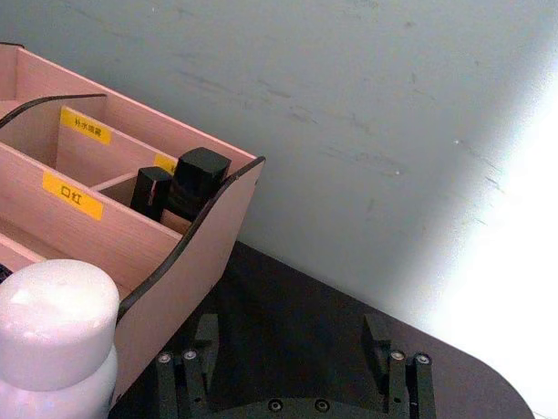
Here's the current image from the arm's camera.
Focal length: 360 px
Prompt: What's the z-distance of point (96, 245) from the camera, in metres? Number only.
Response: 0.248

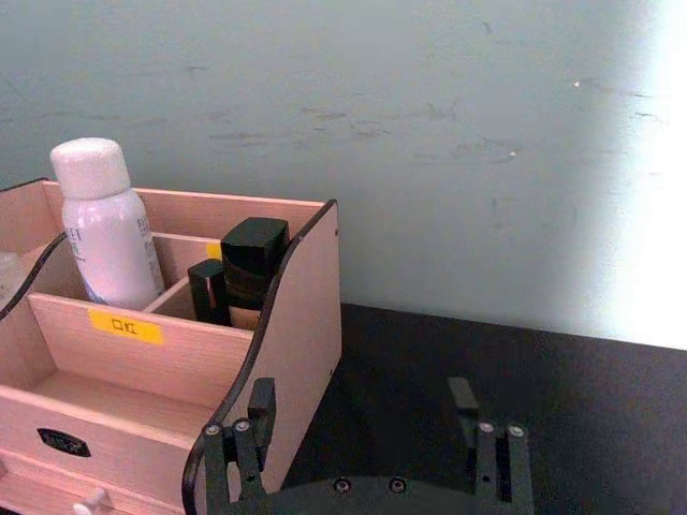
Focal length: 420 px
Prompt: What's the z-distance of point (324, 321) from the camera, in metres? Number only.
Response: 0.303

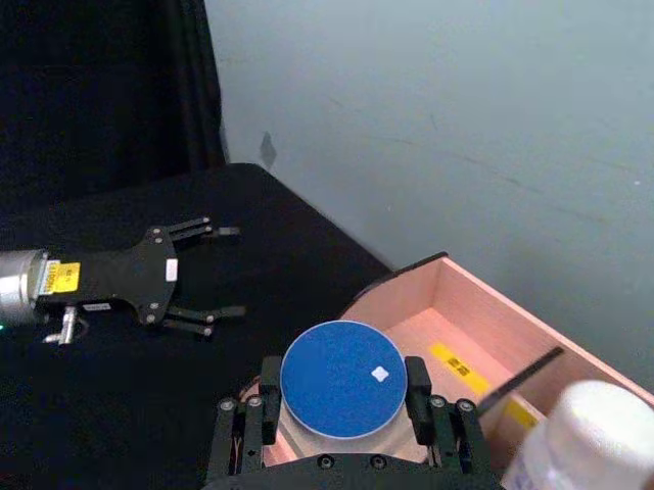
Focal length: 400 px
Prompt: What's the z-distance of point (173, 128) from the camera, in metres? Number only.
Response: 0.859

